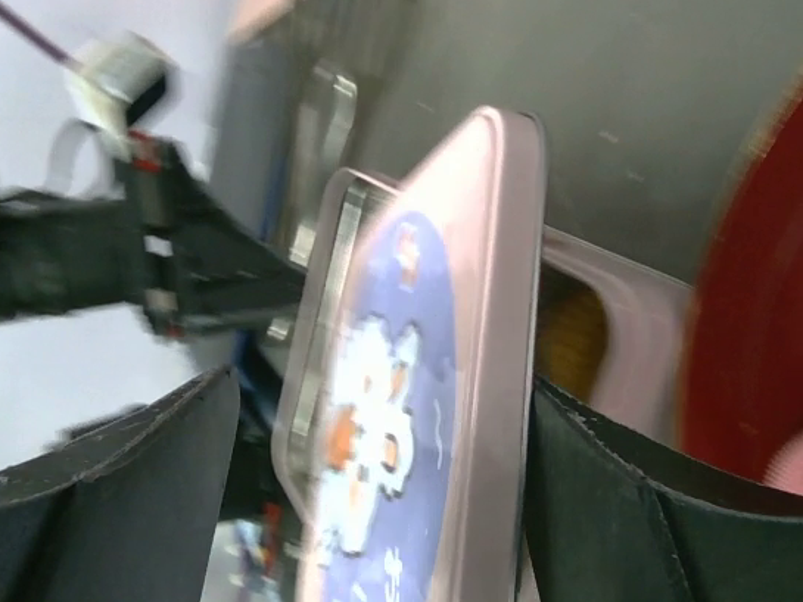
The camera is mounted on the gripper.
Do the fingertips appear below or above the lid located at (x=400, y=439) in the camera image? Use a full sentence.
The fingertips appear above the lid located at (x=400, y=439) in the camera image.

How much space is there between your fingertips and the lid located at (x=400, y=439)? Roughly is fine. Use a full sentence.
The lid located at (x=400, y=439) lies roughly 2cm from the fingertips.

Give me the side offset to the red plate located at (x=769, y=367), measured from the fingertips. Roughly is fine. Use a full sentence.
Seen from the wrist camera, the red plate located at (x=769, y=367) is offset from the fingertips by 12cm to the right.

